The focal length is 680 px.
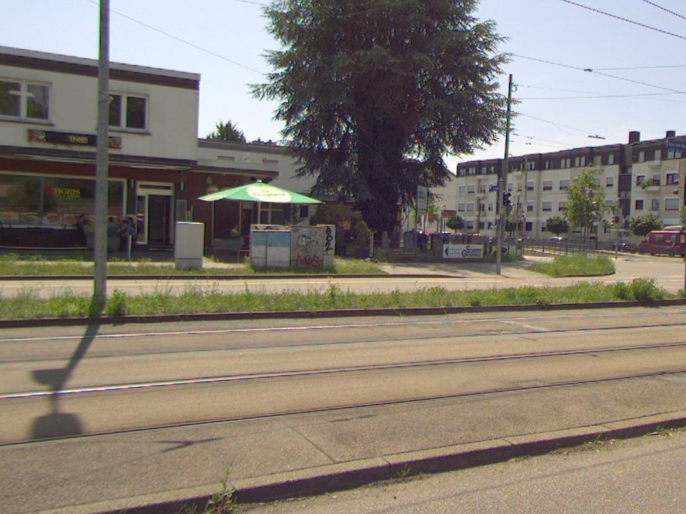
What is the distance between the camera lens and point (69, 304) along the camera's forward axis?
1020 centimetres

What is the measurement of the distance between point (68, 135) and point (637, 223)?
207 feet

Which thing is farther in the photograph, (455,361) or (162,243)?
(162,243)

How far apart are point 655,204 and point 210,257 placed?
63.9 metres

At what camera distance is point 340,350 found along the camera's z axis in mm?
8136

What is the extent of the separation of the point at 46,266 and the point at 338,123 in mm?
23402

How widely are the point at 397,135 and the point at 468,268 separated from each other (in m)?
15.7

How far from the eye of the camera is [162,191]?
30782 millimetres

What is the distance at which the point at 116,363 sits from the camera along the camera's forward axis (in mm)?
7255

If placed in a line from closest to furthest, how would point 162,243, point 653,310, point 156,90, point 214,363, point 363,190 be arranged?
point 214,363
point 653,310
point 156,90
point 162,243
point 363,190

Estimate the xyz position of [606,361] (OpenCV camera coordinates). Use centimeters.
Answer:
(314, 121, 784)

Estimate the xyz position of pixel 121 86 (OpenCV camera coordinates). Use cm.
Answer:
(-815, -615, 2674)

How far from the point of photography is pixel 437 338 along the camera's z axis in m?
9.23

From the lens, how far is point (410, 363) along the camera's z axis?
7.71 metres

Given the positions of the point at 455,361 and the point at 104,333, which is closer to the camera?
the point at 455,361

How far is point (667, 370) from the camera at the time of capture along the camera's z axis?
729 cm

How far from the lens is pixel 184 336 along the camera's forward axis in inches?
360

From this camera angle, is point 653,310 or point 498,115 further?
point 498,115

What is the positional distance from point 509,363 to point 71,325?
5.85 metres

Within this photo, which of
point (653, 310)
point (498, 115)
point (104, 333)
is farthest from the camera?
point (498, 115)

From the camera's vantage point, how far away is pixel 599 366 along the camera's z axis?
749 cm

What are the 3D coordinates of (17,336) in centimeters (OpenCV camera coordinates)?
(-389, 92, 882)

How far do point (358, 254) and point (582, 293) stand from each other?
51.2 ft
